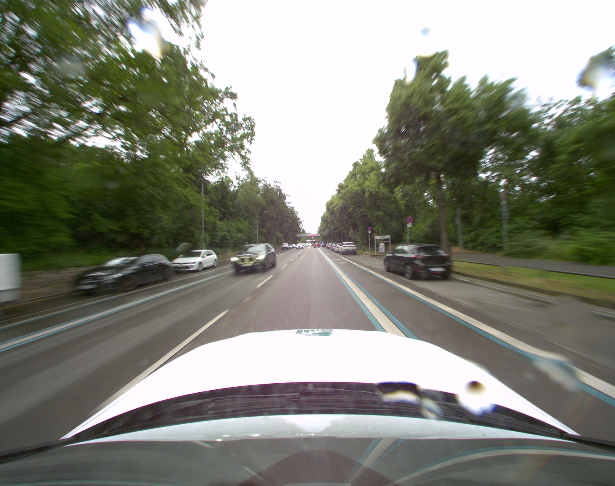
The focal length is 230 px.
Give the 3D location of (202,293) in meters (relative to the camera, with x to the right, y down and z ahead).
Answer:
(-3.63, 1.71, 7.64)

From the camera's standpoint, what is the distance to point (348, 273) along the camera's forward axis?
1114cm

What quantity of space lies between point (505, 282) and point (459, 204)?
1700cm

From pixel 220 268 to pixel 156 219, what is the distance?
567 centimetres

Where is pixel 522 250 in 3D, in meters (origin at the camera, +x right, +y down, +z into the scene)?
(11.92, 0.49, 13.03)

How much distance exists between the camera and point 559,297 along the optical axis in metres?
5.55

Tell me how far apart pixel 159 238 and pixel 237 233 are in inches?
614

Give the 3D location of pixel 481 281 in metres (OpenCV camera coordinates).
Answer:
(5.89, 1.35, 8.00)

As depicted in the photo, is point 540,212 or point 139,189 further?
point 540,212

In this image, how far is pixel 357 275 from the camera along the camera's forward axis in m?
10.6

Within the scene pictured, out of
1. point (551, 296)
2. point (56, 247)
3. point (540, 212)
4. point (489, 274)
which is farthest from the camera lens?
point (540, 212)

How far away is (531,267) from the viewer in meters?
9.77

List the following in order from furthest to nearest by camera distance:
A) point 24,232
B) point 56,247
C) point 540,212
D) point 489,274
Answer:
1. point 540,212
2. point 56,247
3. point 24,232
4. point 489,274

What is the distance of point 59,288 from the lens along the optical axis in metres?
9.99

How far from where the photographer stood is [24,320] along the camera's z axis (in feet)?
18.2

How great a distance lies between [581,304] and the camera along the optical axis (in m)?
5.03

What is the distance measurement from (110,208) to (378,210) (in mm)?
23199

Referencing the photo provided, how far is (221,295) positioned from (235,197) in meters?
35.2

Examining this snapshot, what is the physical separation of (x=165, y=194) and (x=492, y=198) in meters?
27.2

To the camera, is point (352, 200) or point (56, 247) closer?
point (56, 247)

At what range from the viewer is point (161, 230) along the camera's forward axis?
57.0ft

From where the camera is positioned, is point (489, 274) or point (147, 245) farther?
point (147, 245)

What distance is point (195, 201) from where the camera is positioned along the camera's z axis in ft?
67.9
